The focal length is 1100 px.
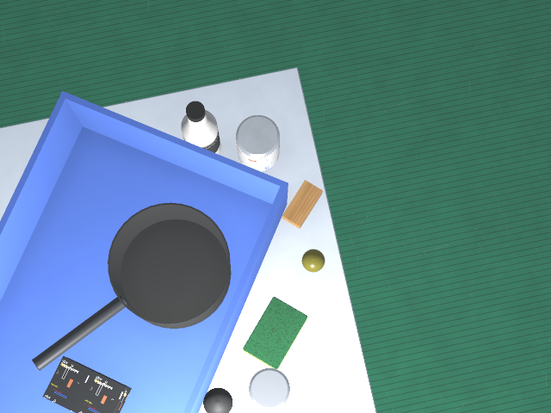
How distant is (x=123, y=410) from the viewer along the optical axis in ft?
6.079

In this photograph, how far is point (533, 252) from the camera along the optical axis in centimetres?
272.6

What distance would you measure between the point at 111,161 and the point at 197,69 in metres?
0.925

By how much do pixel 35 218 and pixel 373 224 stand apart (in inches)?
42.05

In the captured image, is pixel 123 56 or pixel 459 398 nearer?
pixel 459 398

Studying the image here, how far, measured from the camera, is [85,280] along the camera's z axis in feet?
6.225

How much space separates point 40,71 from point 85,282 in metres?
1.072

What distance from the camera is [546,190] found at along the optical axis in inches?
108.57

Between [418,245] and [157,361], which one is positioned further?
[418,245]

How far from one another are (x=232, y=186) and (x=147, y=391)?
0.382 metres

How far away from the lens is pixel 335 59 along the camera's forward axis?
2.826 metres

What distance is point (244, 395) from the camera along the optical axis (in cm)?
186.2

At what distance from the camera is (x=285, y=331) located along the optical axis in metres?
1.852

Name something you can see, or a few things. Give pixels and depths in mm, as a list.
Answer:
- ball (218, 401): 1811 mm
- bottle (201, 127): 1769 mm

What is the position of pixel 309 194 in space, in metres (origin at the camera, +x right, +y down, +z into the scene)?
(0.059, -0.020, 1.908)

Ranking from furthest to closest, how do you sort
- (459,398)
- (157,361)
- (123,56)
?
1. (123,56)
2. (459,398)
3. (157,361)

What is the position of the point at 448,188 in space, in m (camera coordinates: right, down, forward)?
(0.436, -0.047, 2.758)

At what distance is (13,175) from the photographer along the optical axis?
1938 mm
